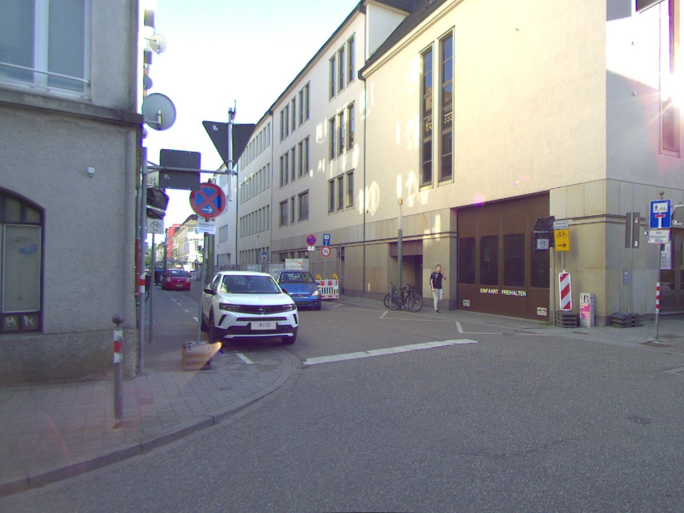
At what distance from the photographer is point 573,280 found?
12.1 metres

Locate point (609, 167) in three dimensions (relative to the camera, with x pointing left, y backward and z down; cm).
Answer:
(-756, -1144, -243)

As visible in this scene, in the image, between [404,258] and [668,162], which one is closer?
[668,162]

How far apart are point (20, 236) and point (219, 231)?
62261mm

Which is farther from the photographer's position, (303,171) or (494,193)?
(303,171)

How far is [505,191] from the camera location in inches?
570

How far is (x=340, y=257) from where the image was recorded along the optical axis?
27634 mm

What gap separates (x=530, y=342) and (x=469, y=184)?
9021mm

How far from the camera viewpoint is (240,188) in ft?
173

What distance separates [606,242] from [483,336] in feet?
17.2

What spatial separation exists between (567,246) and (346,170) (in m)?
16.3

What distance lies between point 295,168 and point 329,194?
722 centimetres

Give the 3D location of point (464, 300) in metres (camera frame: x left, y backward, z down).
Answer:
(-5.05, -16.95, 1.74)

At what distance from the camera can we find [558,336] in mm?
8998

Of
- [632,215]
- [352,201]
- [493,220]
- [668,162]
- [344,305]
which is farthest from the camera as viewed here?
[352,201]

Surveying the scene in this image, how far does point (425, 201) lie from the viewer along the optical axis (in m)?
18.7

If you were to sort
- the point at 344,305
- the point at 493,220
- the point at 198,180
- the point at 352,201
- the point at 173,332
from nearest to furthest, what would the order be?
the point at 198,180 → the point at 173,332 → the point at 493,220 → the point at 344,305 → the point at 352,201

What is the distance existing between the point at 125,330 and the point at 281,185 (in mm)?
32646

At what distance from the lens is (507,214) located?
1493cm

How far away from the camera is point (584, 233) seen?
38.6 ft

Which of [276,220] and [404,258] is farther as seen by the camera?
[276,220]

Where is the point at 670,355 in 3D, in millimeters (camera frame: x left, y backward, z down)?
(-5612, -6810, 1626)

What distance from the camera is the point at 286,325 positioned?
8595 millimetres
